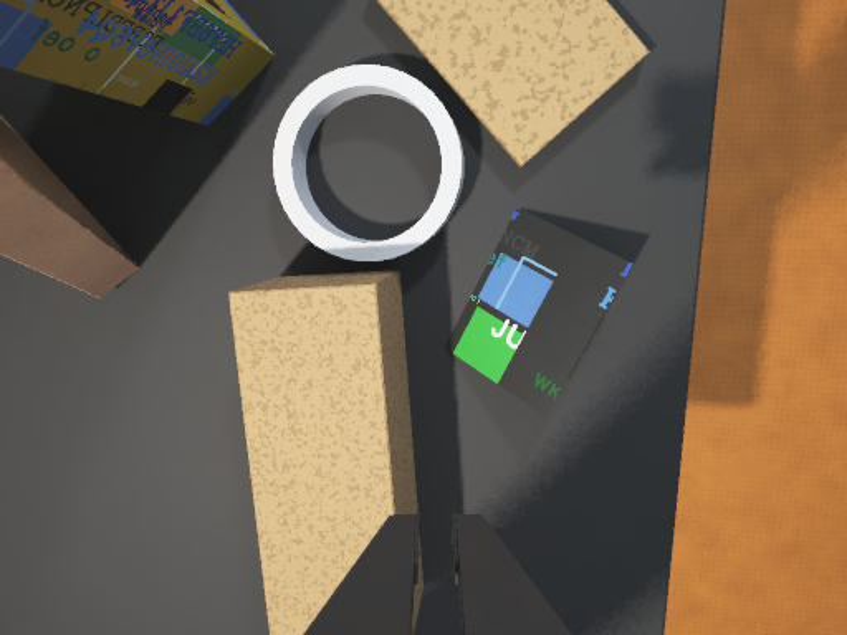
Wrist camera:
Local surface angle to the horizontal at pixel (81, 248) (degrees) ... 90 degrees
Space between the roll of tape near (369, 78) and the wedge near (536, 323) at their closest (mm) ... 29 millimeters
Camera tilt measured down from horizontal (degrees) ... 78 degrees
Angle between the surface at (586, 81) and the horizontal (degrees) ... 0 degrees
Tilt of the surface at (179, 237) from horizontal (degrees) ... 0 degrees
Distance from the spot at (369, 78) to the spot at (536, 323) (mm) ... 146 millimeters
